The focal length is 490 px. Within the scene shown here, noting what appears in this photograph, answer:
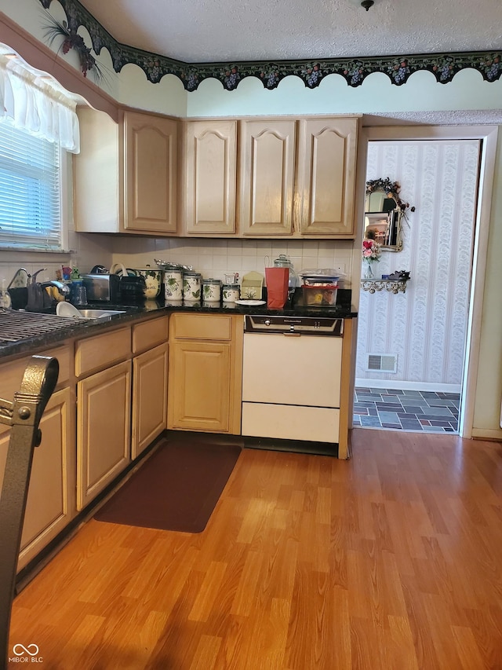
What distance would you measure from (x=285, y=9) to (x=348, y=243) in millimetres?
1464

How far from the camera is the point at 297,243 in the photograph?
346 centimetres

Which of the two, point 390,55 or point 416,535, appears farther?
point 390,55

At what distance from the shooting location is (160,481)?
2.57 metres

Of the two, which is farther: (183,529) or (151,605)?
(183,529)

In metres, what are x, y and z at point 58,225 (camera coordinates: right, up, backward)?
(-1.17, 0.66, -3.00)

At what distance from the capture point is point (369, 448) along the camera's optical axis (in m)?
3.18

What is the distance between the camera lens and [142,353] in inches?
105

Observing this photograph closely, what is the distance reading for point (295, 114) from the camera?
123 inches

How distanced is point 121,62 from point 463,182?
3.12m

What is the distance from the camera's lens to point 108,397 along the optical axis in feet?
7.43

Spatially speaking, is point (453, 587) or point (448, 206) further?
point (448, 206)

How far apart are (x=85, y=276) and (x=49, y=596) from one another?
1.88 meters

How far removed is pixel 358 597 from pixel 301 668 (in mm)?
390

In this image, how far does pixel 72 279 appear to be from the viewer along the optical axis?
2973mm

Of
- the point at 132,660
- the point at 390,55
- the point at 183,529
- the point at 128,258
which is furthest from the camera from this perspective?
the point at 128,258

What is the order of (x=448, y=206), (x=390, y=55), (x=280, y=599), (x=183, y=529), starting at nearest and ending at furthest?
(x=280, y=599) < (x=183, y=529) < (x=390, y=55) < (x=448, y=206)

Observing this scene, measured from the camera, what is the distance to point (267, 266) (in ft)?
11.6

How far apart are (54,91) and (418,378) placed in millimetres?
3825

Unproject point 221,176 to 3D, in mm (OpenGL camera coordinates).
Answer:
(-192, 1035, -3219)

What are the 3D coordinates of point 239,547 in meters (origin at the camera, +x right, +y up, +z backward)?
(-0.05, -0.86, -2.01)

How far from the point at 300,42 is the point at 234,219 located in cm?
109

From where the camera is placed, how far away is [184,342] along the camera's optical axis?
3.06 metres
